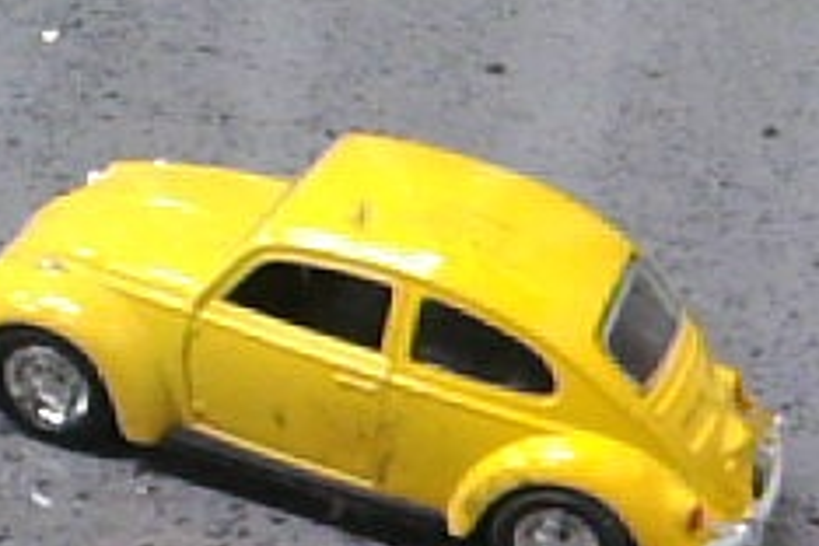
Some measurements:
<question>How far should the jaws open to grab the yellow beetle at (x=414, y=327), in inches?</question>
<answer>1.8</answer>
